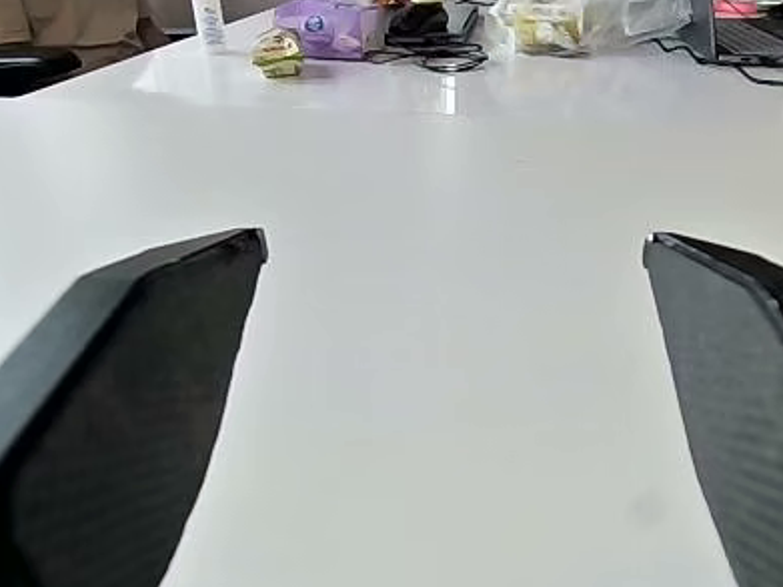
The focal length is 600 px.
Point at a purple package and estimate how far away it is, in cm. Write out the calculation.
Position in the image: (337, 29)
Edge pixels: (283, 28), (381, 28)
Span in pixels = 381 − 283 = 98 px
Physical span ≈ 12.4 cm
Distance from the camera = focal length × physical span / span in pixels = 600 × 12.4 / 98 = 75.9 cm
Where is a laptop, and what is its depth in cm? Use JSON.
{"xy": [773, 43], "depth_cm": 84.7}
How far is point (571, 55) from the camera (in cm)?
79.7
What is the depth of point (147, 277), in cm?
7.0
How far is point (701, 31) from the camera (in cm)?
78.2
